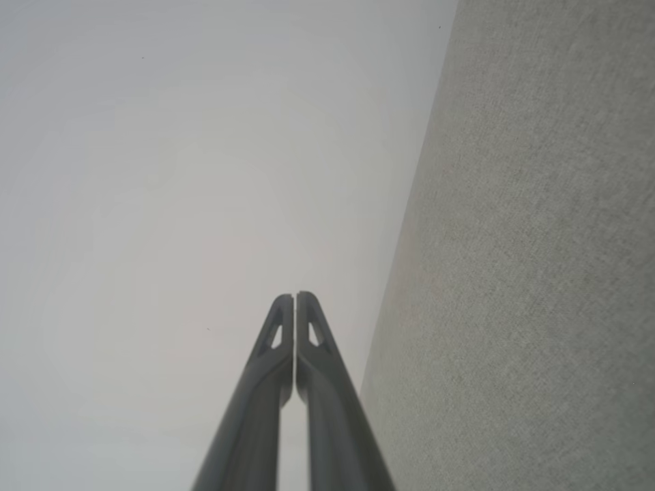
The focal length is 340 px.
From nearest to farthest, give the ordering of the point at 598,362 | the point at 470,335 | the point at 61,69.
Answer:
the point at 598,362 < the point at 470,335 < the point at 61,69

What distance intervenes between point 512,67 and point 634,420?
0.200m

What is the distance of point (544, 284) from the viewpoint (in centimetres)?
19.0

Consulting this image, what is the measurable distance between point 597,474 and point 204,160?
1.590 ft

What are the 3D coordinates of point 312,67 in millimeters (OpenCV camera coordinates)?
(-20, -236, 450)

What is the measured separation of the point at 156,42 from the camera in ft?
1.336

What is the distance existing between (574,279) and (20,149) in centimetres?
61.1

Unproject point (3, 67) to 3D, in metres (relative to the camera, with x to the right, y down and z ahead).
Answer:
(-0.408, -0.227, 0.373)

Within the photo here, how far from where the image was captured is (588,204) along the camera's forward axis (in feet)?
0.540

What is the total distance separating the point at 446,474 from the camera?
28.3cm

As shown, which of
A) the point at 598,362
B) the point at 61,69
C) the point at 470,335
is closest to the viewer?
the point at 598,362

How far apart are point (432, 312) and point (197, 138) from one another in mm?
374

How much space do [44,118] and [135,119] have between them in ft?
0.395

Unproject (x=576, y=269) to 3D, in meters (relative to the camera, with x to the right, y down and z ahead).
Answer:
(0.115, 0.011, 0.171)

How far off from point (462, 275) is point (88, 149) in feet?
1.606

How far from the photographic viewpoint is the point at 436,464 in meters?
0.299

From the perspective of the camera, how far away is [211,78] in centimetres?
43.4

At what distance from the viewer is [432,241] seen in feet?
1.101

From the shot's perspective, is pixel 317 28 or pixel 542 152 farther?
pixel 317 28

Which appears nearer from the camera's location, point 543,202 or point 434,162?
point 543,202

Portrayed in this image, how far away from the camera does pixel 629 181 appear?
14.6 cm

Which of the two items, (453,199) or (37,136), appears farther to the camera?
(37,136)

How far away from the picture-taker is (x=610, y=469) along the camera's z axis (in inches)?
5.94
